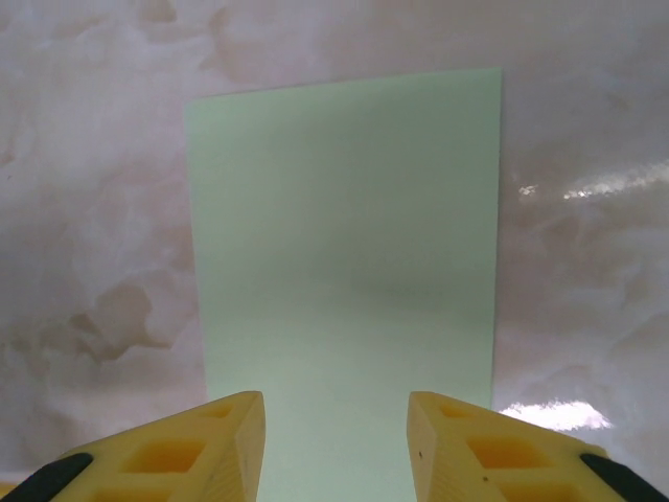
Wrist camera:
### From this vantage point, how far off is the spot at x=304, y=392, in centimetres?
13.6 centimetres.

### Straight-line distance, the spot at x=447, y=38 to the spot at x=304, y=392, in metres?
0.114 metres.

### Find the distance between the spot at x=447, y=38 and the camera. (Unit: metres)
0.108 metres.

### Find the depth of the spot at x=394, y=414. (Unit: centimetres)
12.8 centimetres.

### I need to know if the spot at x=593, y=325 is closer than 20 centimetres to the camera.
Yep.

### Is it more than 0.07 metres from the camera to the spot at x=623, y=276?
Yep.

